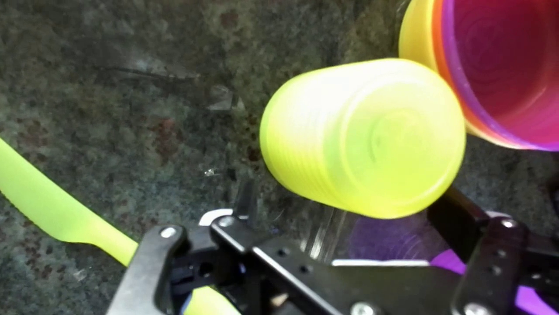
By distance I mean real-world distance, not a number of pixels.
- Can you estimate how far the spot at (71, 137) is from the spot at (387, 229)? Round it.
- The distance is about 7 in.
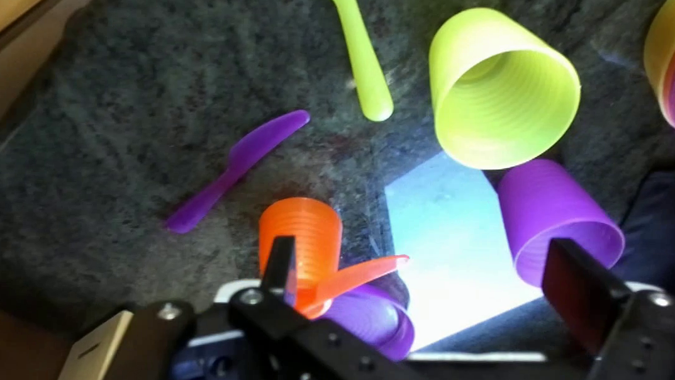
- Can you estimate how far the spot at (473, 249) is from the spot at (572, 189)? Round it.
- The distance is about 5 in.
